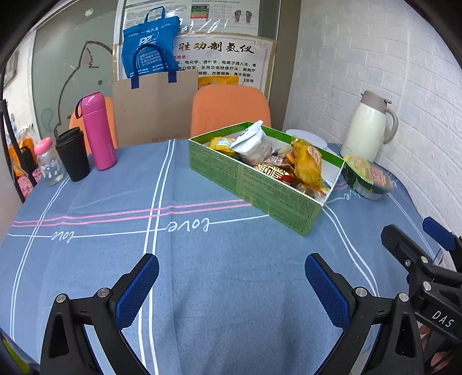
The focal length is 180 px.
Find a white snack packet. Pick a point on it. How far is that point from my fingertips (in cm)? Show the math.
Where the fingertips would meet: pixel (231, 249), depth: about 13.1 cm
White snack packet: pixel (252, 145), depth: about 28.4 cm
Ahead = object depth - fingertip depth = 28.4 - 13.1 = 15.3 cm
Right of the fingertips: about 3.6 cm
Down from the fingertips: about -13.1 cm
Total distance = sqrt(ahead^2 + right^2 + down^2) = sqrt(15.3^2 + 3.6^2 + (-13.1)^2) = 20.5 cm
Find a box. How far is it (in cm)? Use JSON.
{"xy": [283, 202], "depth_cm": 24.8}
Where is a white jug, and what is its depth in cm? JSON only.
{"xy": [366, 136], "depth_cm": 39.2}
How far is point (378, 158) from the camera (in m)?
0.447
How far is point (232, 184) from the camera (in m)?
0.306
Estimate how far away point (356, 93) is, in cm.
46.5
